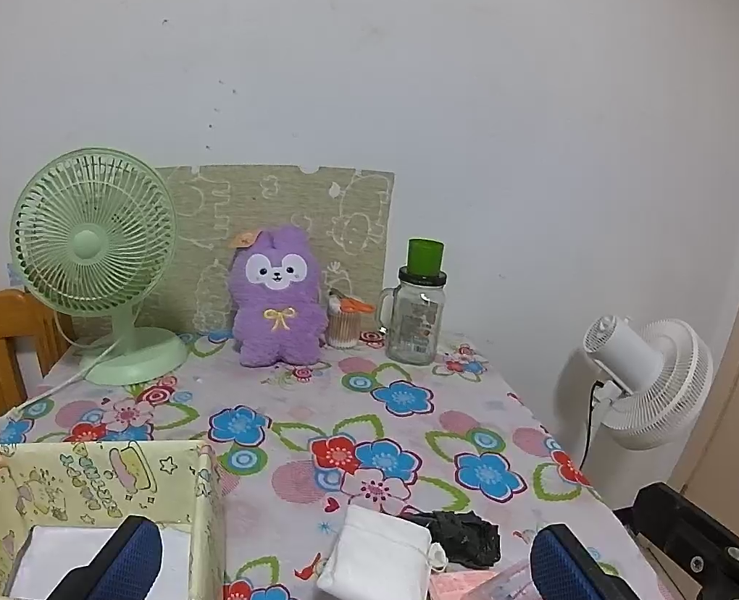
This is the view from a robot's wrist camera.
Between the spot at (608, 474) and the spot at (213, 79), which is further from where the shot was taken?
the spot at (608, 474)
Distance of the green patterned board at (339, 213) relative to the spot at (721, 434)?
~122.7 cm
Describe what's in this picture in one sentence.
A flower-print table holds a green fan, a purple plush toy, a glass jar with a green top, a yellow patterned box and a white pouch, with a white fan off to the right by the wall.
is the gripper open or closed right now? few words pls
Open, fingers wide apart
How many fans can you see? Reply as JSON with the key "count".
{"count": 2}
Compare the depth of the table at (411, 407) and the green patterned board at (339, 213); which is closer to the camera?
the table
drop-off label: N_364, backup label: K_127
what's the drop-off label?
The drop-off label is N_364.
